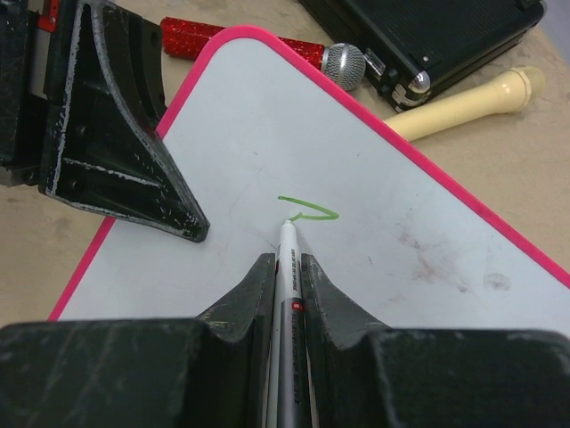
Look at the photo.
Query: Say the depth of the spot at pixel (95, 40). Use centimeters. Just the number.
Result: 15.2
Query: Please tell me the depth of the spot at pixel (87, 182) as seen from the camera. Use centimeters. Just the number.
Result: 18.7
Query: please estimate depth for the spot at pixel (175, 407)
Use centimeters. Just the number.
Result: 3.1
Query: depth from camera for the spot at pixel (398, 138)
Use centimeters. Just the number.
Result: 17.0
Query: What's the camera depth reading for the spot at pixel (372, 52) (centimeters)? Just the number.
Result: 38.2
